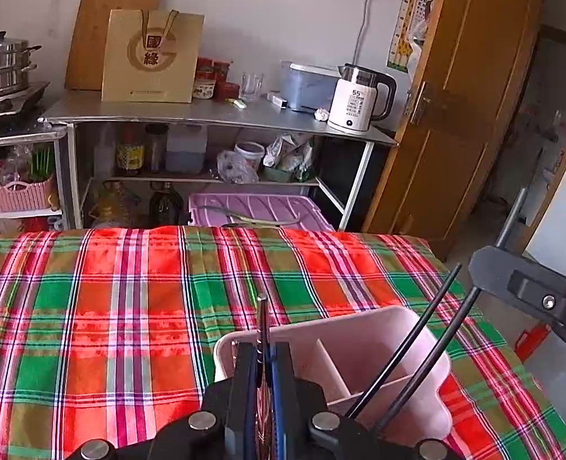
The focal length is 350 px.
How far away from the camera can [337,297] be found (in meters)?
0.451

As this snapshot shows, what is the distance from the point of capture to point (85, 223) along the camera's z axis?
3.776ft

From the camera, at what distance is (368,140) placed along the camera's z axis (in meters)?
1.175

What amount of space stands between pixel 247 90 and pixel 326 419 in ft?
4.451

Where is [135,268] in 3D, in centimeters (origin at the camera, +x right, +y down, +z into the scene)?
(-18.4, 4.6, 40.3)

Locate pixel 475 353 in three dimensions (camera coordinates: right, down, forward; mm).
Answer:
(272, 165, 406)

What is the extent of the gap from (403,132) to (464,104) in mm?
381

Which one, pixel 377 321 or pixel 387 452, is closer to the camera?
pixel 387 452

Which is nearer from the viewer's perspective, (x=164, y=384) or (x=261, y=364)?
(x=261, y=364)

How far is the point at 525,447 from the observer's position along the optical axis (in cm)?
27.9

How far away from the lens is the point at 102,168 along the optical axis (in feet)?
3.977

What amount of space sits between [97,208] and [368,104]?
3.573 ft

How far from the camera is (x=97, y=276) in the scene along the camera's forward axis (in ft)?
1.233

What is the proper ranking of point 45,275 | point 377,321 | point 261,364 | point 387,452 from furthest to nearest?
point 45,275 → point 377,321 → point 261,364 → point 387,452

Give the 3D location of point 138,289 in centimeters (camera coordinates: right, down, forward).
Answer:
(-16.9, 6.8, 37.6)

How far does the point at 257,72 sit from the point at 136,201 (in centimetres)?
74.6

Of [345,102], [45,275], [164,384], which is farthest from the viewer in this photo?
[345,102]

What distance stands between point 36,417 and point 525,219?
14.225ft

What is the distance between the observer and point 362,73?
1070 millimetres

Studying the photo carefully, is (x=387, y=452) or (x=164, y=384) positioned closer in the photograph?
(x=387, y=452)

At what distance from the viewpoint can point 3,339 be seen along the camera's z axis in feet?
0.853

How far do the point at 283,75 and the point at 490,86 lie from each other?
0.965 meters

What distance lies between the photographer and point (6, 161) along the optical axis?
83.7 centimetres
